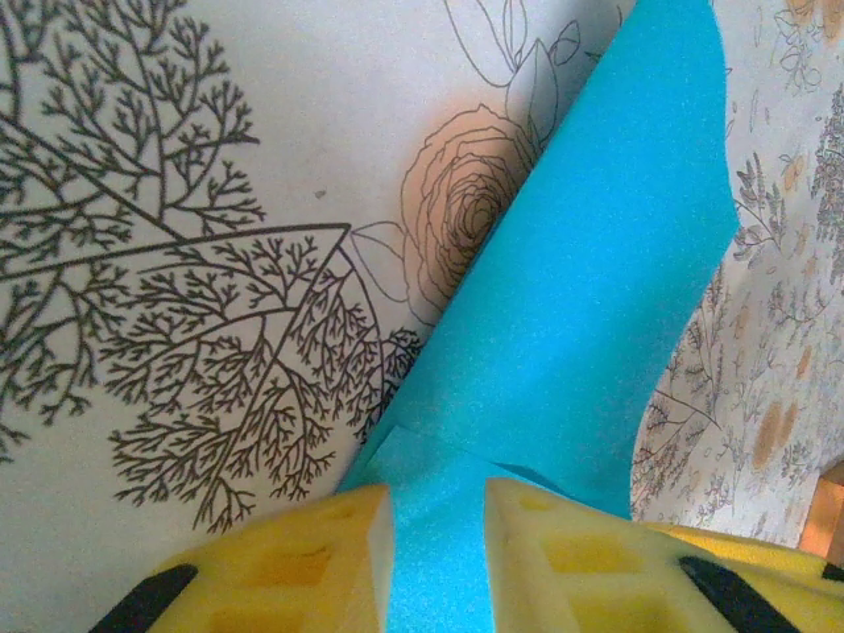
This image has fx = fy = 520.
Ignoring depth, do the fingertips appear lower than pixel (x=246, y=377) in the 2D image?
yes
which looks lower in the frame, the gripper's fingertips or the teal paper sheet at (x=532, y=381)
the gripper's fingertips
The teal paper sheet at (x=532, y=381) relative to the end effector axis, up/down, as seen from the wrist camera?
0.01 metres up
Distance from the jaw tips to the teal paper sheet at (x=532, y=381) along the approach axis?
roughly 0.02 metres
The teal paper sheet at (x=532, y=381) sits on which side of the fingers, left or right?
right
